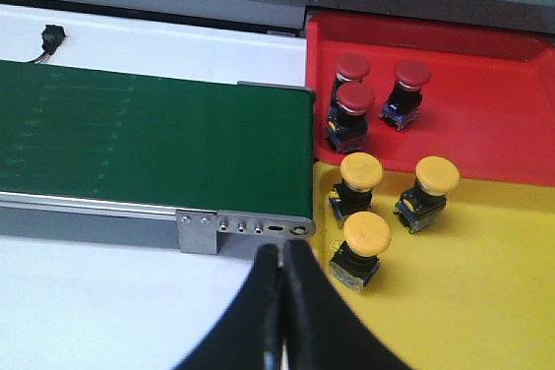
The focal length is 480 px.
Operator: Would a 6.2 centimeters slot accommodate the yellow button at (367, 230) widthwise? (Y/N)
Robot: Y
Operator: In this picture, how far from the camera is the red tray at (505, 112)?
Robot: About 59.0 centimeters.
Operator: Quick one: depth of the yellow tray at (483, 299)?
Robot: Estimated at 43.3 centimeters.
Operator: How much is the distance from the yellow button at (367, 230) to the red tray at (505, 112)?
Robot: The distance is about 31.0 centimeters.
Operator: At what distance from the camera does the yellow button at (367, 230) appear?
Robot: Somewhere near 38.2 centimeters.
